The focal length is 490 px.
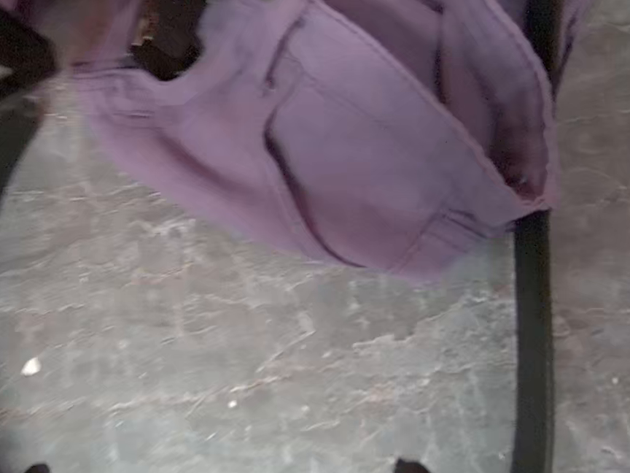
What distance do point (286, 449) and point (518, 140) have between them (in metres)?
0.18

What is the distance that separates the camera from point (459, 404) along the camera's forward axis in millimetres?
260

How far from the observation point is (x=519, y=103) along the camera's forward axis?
0.24 metres

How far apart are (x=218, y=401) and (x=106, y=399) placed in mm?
69

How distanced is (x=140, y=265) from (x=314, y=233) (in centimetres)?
10.9

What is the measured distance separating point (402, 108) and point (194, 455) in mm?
198

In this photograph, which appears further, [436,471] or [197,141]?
[197,141]

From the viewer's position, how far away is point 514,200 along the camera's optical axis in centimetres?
22.0

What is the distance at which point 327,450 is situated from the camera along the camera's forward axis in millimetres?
260

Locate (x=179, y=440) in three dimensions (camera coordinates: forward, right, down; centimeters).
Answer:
(26.6, -7.7, 10.5)

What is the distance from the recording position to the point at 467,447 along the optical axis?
0.26 metres

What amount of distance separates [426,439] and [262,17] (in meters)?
0.21

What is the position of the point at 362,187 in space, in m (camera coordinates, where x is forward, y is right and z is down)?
(0.266, 0.022, -0.024)

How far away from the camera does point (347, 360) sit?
0.27 meters

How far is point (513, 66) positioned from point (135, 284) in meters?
0.22

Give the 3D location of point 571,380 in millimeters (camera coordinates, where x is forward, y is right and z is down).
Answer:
(258, 115, 62)

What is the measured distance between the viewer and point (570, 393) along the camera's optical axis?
25.7 centimetres

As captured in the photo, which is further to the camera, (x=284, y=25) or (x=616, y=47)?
(x=616, y=47)

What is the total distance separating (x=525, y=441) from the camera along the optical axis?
25.2cm

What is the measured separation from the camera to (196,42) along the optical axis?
0.27m

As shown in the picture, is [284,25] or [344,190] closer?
[284,25]
